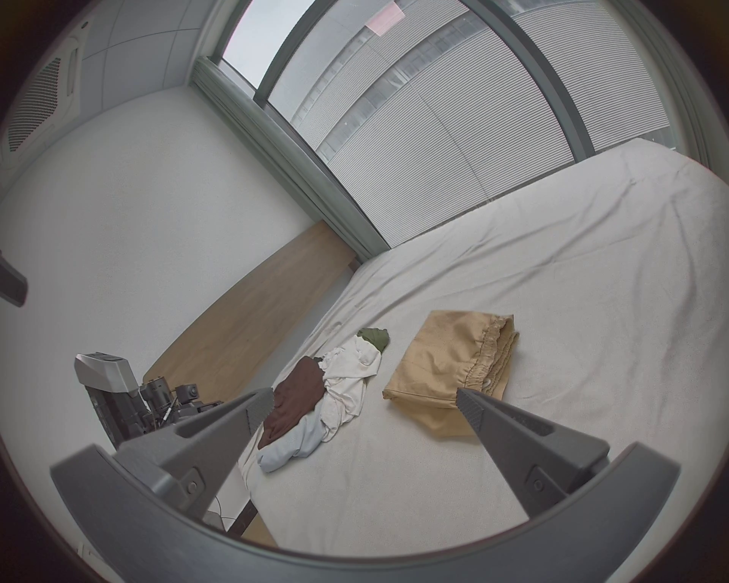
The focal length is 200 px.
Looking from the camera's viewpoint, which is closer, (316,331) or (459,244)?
(459,244)

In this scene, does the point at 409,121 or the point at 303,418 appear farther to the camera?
the point at 409,121

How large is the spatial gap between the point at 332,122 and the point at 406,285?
3.886 feet

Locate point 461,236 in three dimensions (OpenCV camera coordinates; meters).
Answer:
(0.421, -0.241, 0.781)

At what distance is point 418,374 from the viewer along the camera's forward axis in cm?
35.0

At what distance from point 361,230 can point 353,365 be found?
105.5 cm

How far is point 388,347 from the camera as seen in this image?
0.561 m

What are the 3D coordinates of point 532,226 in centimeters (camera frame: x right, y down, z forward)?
(52.9, -20.7, 48.0)

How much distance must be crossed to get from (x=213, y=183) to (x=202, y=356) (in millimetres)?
1068

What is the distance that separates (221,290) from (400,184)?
1216 millimetres

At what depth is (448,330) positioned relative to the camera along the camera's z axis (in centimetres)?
41.8

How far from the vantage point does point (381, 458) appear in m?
0.303

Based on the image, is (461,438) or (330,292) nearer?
(461,438)

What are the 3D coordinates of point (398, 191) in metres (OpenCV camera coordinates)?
(0.222, -0.651, 1.176)

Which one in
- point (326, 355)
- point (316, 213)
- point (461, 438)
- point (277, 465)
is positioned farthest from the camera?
point (316, 213)

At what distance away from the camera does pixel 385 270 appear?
1.085 metres

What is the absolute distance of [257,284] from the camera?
40.08 inches

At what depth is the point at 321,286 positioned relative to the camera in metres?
1.260

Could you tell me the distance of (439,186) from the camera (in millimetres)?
1038

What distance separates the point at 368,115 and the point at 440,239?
86.8 centimetres

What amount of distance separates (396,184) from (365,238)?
0.429 meters

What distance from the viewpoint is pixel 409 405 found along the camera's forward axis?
0.336 m

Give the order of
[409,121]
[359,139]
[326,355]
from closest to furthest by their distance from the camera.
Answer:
[326,355], [409,121], [359,139]
